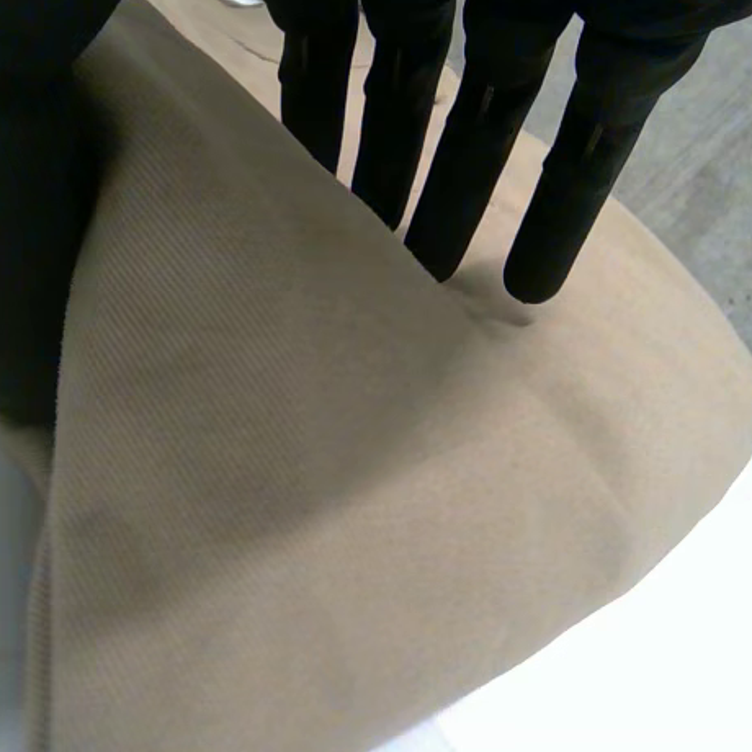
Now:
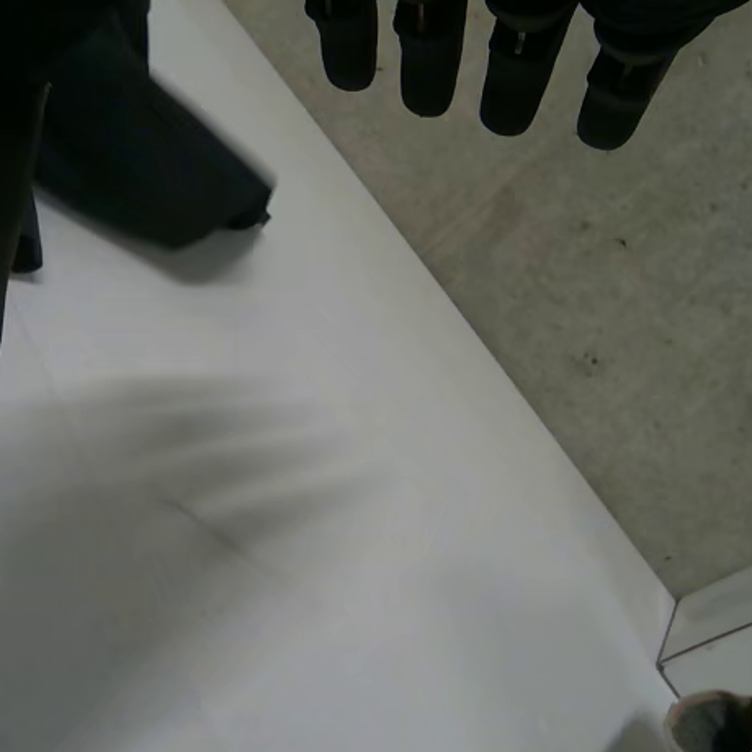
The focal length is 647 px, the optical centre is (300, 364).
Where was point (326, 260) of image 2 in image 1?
hidden
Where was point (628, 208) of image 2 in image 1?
out of view
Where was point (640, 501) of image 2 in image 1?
out of view
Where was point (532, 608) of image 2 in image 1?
out of view
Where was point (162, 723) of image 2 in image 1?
out of view
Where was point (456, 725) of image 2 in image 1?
out of view
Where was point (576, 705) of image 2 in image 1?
out of view
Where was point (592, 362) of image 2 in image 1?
out of view
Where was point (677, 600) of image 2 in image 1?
out of view
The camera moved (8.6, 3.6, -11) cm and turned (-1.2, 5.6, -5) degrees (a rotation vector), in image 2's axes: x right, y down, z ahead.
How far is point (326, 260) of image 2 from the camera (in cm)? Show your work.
Match in image 1: hidden, so can't triangulate
Depth ≈ 51.0 cm
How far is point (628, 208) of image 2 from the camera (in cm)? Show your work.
Match in image 1: out of view, so can't triangulate
Depth ≈ 61.4 cm
